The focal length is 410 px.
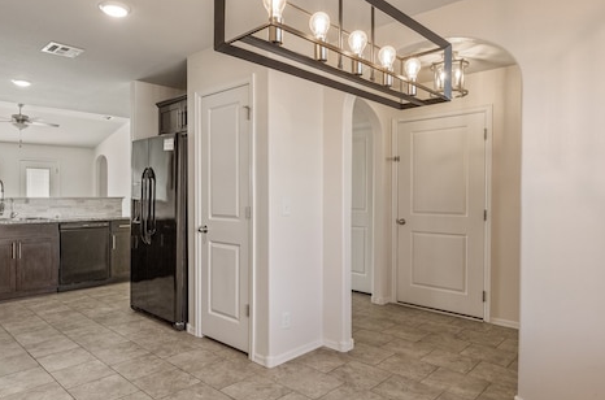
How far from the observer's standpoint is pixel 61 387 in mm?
2536

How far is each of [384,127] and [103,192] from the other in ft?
19.0

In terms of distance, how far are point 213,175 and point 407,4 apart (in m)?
1.90

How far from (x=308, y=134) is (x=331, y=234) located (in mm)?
819

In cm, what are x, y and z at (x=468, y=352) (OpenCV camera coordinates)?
(129, 120, 333)

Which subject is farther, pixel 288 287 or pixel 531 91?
pixel 288 287

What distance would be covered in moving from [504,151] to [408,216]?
1.16 m

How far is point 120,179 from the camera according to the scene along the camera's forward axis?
288 inches

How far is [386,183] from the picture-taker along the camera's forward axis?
476cm

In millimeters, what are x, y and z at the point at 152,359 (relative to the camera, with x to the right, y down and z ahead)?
(-1130, 1196, 3023)

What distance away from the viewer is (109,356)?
3.05m

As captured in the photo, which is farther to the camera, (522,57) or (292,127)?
(292,127)

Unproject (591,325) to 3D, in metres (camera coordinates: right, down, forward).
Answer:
(1.51, 0.66, 2.26)

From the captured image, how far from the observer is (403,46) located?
9.44 ft

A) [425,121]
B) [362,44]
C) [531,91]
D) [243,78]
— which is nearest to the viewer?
[362,44]

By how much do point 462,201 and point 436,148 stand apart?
63cm

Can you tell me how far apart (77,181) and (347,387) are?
7187 millimetres

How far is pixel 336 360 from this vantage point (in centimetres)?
309

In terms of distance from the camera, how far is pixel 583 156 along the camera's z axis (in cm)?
227

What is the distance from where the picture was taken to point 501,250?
410cm

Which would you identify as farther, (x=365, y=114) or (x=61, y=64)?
(x=365, y=114)

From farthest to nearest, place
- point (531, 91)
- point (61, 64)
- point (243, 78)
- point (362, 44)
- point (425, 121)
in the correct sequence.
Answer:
1. point (425, 121)
2. point (61, 64)
3. point (243, 78)
4. point (531, 91)
5. point (362, 44)

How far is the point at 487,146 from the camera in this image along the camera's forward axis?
4.16 meters
